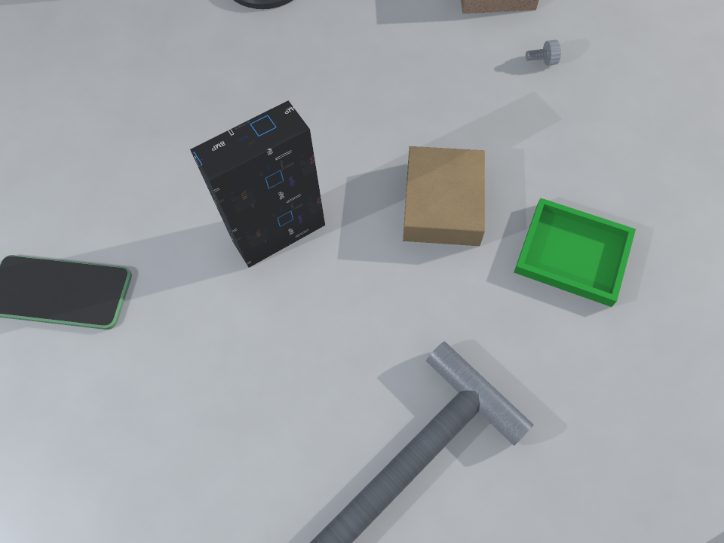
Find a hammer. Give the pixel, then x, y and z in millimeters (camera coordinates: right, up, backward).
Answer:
[429,443], at (60, -152, -536)

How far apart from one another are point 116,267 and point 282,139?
0.837 feet

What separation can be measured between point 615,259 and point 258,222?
37.0cm

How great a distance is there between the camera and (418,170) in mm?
649

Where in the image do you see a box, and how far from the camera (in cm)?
[445,196], 63.4 cm

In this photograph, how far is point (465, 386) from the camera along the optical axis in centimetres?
55.8

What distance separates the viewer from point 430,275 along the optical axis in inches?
24.92

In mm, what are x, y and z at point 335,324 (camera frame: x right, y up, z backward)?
(-26, -54, -612)

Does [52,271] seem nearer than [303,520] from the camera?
No

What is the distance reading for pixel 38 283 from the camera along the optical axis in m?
0.63

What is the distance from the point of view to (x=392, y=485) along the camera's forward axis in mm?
522

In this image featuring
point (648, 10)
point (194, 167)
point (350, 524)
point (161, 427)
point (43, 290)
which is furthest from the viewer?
point (648, 10)

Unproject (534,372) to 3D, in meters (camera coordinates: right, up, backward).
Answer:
(0.167, -0.098, -0.587)

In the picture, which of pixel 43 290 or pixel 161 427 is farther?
pixel 43 290

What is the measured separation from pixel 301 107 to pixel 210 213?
0.576 feet

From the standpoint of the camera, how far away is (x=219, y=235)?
0.66 meters

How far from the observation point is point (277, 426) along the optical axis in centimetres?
57.0

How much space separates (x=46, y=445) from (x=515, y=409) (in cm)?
43.8

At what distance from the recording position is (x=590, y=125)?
71.0 cm
